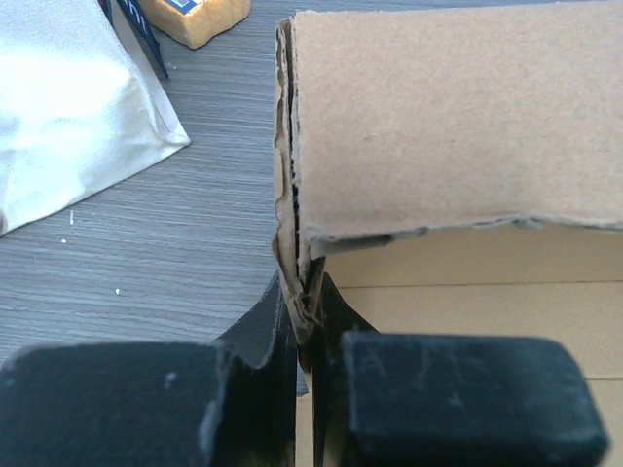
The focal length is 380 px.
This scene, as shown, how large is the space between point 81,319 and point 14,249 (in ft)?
0.24

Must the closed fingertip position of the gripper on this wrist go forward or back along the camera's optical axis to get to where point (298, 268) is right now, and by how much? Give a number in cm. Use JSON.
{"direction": "back", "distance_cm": 7.0}

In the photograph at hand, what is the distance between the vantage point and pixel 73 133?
22.9 centimetres

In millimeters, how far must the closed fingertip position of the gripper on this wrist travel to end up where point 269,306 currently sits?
45

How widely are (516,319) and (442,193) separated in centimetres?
18.4

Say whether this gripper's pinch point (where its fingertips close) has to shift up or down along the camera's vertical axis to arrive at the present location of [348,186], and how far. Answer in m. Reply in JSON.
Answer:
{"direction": "up", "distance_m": 0.028}

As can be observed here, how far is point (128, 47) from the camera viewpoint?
280 millimetres

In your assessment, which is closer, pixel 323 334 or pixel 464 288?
pixel 323 334

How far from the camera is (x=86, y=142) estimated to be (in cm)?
23.5

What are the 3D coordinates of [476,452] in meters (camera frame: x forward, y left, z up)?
(0.029, -0.013, -0.017)

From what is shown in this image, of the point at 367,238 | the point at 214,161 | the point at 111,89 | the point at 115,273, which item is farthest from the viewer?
the point at 214,161

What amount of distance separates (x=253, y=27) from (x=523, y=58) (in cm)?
29.1

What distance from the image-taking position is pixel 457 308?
0.738 ft

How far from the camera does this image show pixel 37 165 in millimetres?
238

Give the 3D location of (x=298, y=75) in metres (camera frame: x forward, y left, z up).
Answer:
(0.087, 0.003, 0.037)

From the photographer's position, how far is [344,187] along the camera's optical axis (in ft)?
0.25

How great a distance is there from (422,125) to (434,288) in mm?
164

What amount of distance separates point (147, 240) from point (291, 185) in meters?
0.20

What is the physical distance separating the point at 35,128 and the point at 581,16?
26.3 cm

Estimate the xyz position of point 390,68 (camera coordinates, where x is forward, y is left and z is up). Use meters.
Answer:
(0.087, -0.018, 0.038)

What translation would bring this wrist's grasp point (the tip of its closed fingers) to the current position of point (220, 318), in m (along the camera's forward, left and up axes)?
(0.085, 0.053, -0.033)

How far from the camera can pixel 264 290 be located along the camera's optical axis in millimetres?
241

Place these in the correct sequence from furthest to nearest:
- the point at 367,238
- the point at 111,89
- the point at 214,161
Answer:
1. the point at 214,161
2. the point at 111,89
3. the point at 367,238

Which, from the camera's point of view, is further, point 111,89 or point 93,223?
point 93,223

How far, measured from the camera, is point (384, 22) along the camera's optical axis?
93 mm

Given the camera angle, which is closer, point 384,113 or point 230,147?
point 384,113

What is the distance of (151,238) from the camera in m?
0.26
